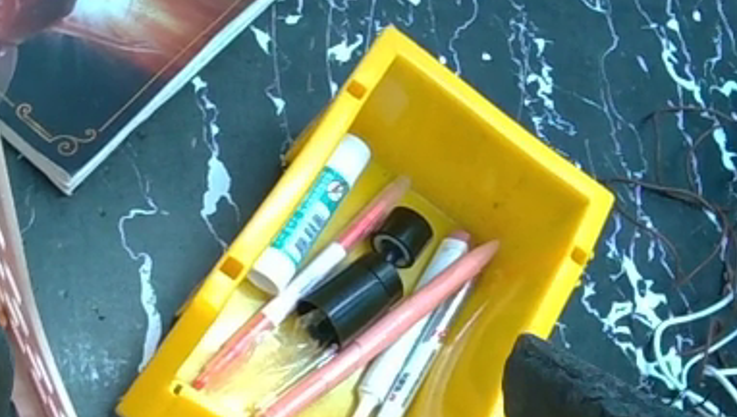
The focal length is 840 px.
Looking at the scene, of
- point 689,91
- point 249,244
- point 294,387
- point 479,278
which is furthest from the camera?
point 689,91

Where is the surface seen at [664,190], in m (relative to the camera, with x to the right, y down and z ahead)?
(0.158, -0.009, 0.476)

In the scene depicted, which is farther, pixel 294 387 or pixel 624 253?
pixel 624 253

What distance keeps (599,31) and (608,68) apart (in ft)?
0.074

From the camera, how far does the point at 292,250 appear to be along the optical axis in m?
0.357

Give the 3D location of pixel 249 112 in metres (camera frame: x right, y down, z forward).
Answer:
(-0.057, -0.045, 0.391)

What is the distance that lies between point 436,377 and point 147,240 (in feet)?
0.455

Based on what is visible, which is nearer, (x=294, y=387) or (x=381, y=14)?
(x=294, y=387)

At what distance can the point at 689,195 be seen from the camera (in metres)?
0.482

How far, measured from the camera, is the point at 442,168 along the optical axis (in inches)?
15.04

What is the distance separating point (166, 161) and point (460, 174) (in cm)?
13.1

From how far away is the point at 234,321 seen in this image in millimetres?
353

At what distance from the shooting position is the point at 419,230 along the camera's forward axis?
38.1 cm

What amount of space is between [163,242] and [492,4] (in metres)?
0.229

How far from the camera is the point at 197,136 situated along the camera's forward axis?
377 mm

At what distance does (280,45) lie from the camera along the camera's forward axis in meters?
0.409

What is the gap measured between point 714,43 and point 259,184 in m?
0.306

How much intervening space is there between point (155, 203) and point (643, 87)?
0.945ft

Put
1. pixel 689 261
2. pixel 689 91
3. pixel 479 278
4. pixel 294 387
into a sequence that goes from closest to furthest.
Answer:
1. pixel 294 387
2. pixel 479 278
3. pixel 689 261
4. pixel 689 91

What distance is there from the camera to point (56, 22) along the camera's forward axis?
0.352 meters

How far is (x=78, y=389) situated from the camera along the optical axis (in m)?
0.323

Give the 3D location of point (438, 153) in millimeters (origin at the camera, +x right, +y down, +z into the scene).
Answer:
(29, -24, 374)

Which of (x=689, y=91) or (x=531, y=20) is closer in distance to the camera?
(x=531, y=20)
